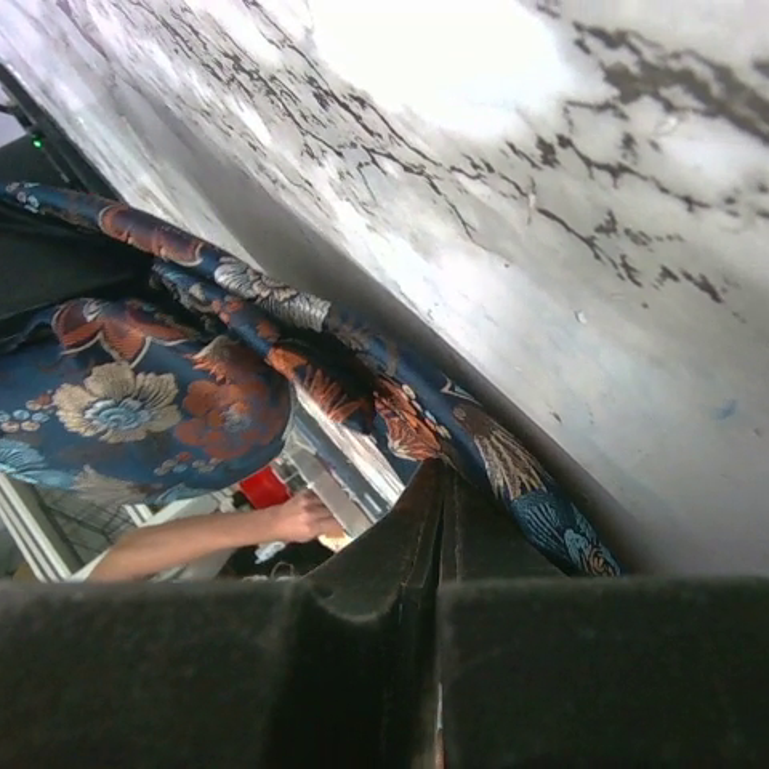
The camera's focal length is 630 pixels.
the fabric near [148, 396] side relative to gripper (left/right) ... left
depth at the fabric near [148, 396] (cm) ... 13.7
